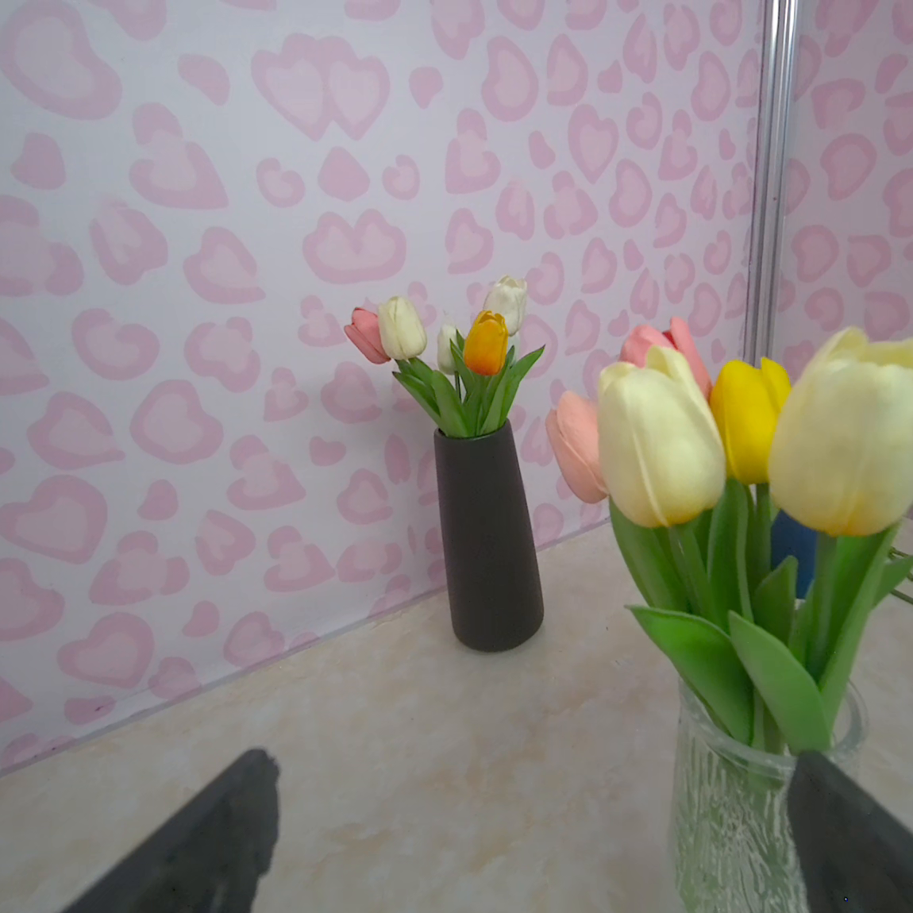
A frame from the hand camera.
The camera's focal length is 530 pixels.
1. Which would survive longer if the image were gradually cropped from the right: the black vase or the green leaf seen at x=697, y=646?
the black vase
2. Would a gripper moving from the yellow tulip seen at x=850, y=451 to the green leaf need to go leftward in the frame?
yes
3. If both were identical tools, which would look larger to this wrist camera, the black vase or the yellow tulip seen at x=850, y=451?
the yellow tulip
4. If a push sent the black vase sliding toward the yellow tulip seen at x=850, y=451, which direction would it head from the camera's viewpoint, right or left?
right
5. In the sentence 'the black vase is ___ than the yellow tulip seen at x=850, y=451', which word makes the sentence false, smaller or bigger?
smaller
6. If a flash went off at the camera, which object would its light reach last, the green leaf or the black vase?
the black vase
